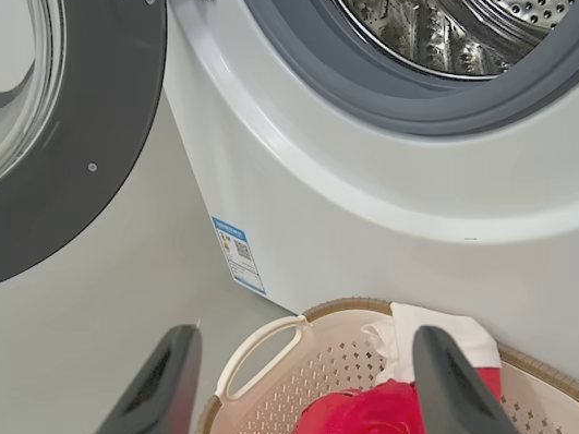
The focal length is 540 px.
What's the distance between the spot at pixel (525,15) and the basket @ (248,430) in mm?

572

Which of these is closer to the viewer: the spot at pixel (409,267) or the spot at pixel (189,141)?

spot at pixel (409,267)

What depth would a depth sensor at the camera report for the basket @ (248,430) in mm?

468

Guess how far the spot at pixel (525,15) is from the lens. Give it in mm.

659

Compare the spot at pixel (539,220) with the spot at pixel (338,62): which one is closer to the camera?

spot at pixel (539,220)

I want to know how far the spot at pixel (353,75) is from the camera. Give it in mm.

445

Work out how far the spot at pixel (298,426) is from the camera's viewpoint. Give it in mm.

472

